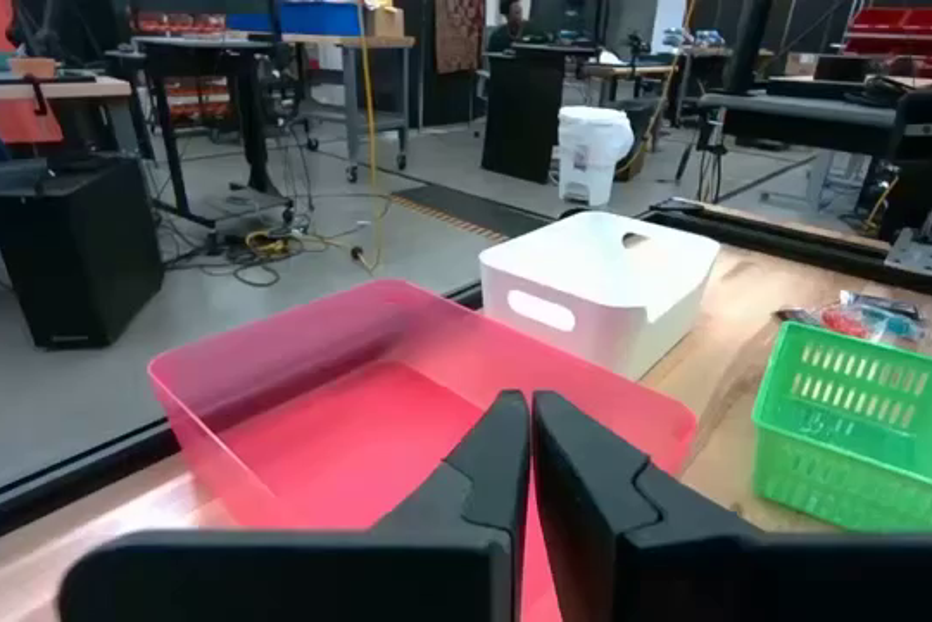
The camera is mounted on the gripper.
Q: Alignment to the basket at 867,474, two components please: lateral and vertical. Give it in centimetres. Tell me briefly.
A: Slide 18.6 centimetres right and 11.6 centimetres down.
Q: Checking: how far is the basket at 867,474 from my camera right now (centimetres)? Tell me briefly.
A: Close to 28.0 centimetres.
